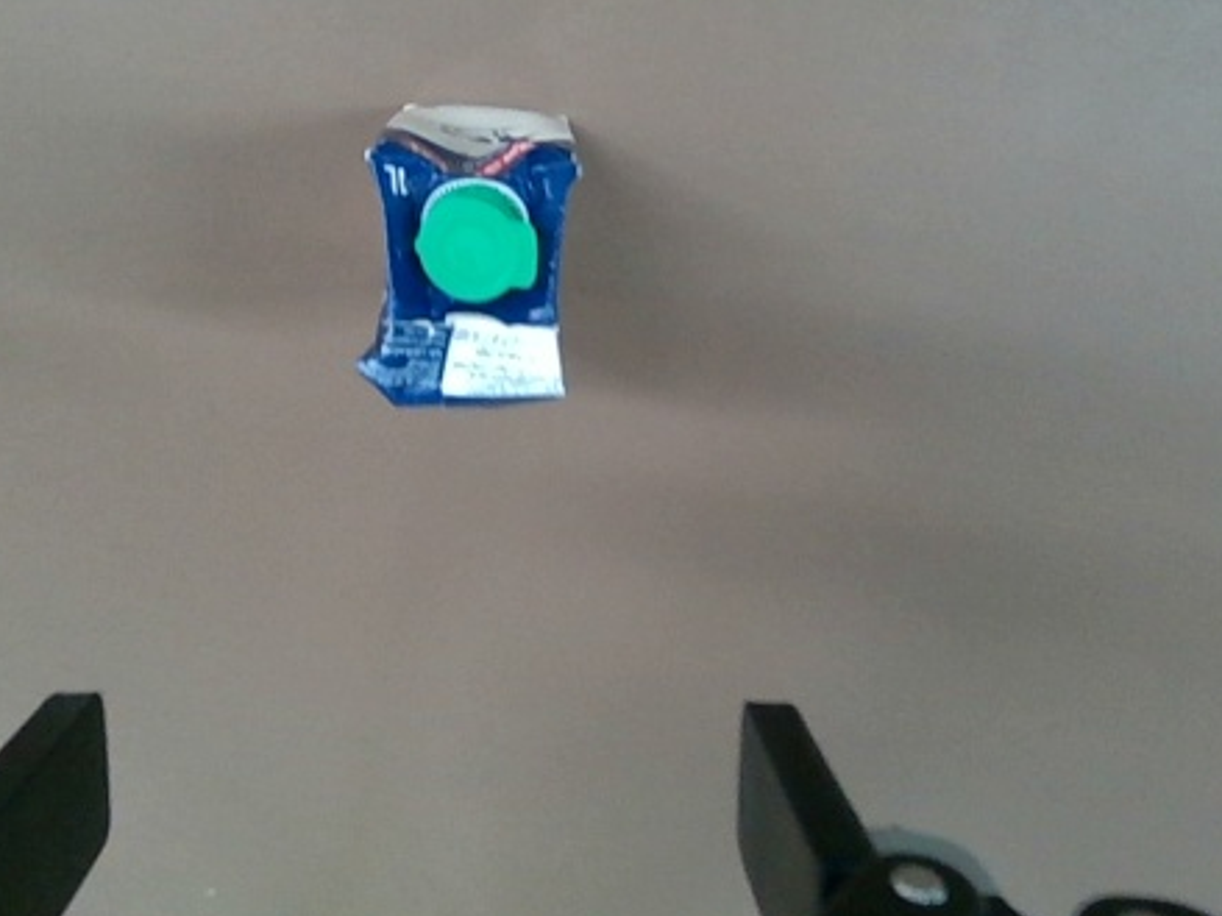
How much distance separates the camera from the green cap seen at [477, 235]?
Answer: It's 11.8 inches away.
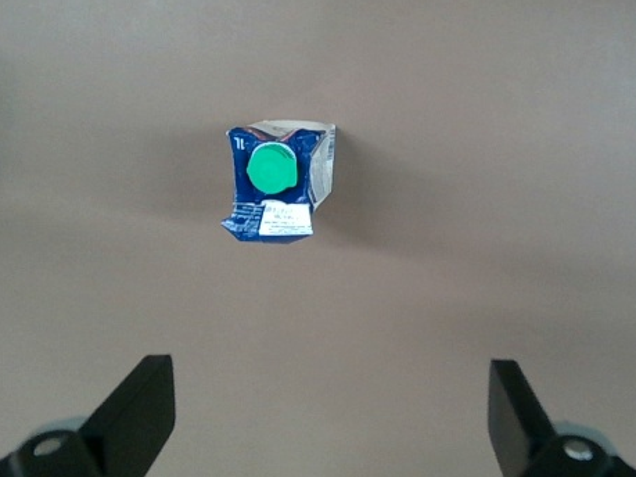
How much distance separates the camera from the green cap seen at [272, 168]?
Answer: It's 13.9 inches away.
